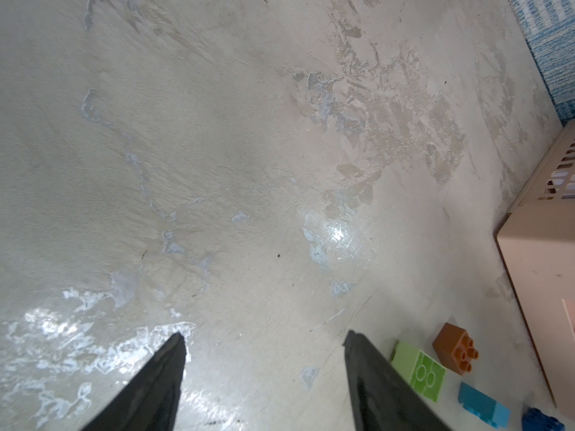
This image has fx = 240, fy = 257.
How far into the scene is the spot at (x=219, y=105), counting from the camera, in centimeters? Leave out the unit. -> 15.8
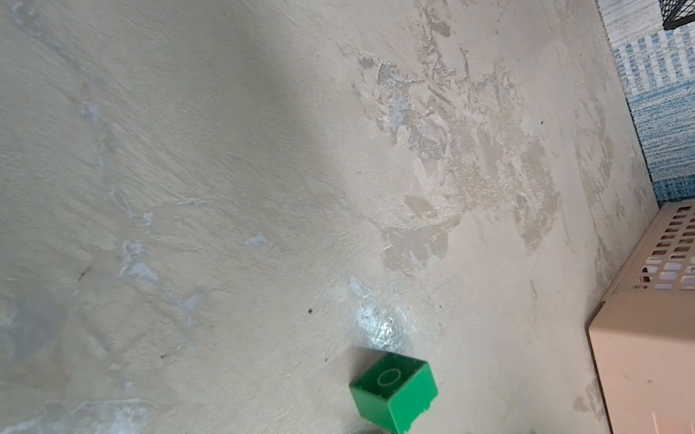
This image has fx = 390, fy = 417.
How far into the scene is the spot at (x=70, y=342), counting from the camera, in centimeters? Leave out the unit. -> 14.0
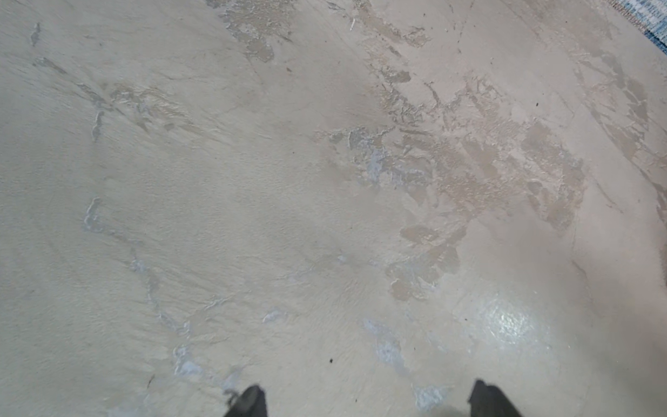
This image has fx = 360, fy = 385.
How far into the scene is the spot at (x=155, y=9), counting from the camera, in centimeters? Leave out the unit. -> 24.8
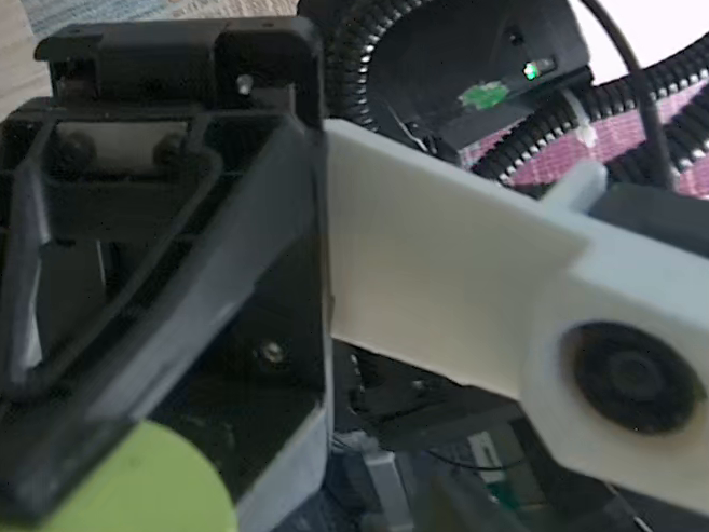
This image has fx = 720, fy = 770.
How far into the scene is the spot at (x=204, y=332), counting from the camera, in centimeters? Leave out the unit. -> 12.4
